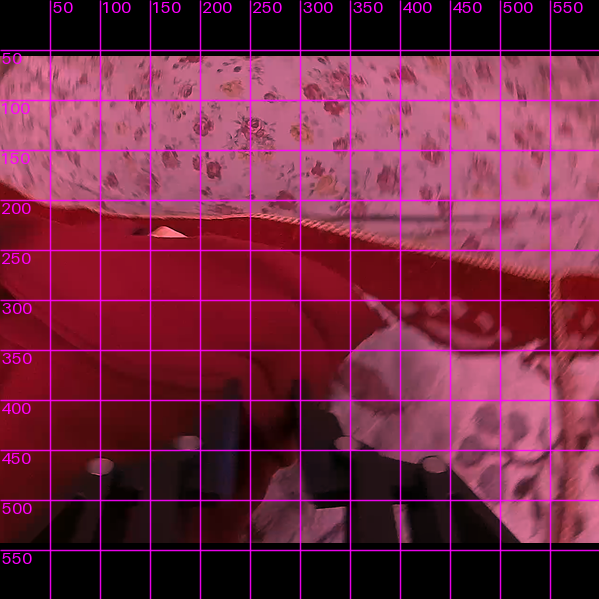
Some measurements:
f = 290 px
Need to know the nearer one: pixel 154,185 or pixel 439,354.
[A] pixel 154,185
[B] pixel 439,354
[B] pixel 439,354
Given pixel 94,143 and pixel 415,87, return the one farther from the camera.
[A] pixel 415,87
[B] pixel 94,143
[B] pixel 94,143
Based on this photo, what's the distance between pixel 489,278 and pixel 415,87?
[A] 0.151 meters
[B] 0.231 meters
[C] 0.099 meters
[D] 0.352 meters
[B] 0.231 meters
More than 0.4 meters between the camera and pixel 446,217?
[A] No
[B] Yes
[A] No
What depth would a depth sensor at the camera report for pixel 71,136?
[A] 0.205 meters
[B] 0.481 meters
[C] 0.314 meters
[C] 0.314 meters
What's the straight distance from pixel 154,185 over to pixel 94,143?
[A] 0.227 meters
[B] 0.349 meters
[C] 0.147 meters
[C] 0.147 meters
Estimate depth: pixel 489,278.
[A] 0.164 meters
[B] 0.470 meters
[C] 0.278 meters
[C] 0.278 meters
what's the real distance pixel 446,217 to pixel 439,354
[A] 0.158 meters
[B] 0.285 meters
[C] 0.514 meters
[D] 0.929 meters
[A] 0.158 meters
